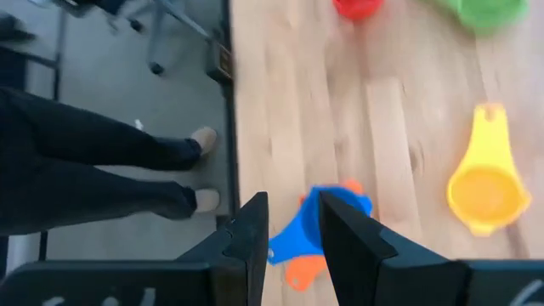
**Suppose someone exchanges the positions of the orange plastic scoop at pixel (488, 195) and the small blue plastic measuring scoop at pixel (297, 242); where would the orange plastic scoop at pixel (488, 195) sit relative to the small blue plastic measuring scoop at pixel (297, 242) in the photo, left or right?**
left

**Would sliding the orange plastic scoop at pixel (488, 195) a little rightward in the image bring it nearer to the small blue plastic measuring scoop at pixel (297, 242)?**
no

